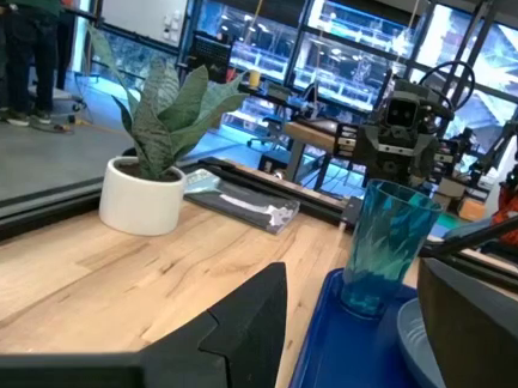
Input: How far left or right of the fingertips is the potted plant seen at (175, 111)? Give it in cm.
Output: Left: 18.1 cm.
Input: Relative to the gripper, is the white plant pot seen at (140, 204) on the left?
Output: Yes.
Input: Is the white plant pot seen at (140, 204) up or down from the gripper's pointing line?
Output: Down.
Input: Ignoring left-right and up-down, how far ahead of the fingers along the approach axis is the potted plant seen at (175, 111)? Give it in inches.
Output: 15.0 in.
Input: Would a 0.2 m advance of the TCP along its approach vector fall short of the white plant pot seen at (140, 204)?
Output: Yes.
